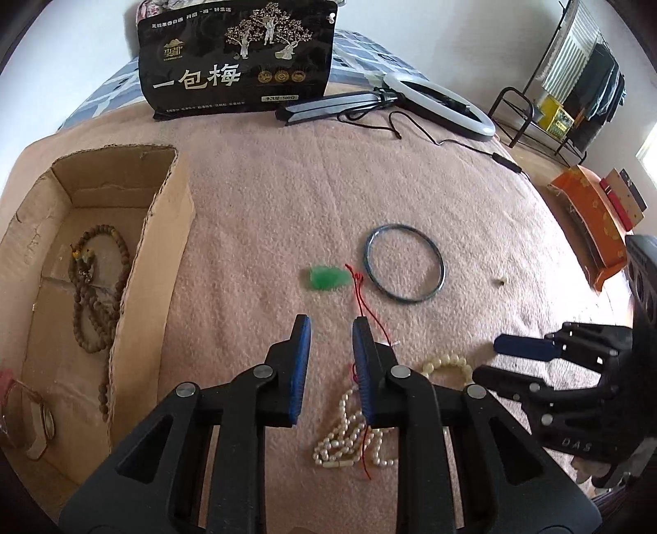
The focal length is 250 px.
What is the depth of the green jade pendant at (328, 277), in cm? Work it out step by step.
True span ≈ 3.0 cm
Endpoints: (308, 277), (351, 279)
Span in the image = √((351 - 308)² + (279 - 277)²) = 43 px
Depth = focal length · true span / span in the image = 250 · 3.0 / 43 = 17.4 cm
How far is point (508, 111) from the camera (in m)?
1.432
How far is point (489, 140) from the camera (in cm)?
38.2
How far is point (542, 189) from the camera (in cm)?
109.6
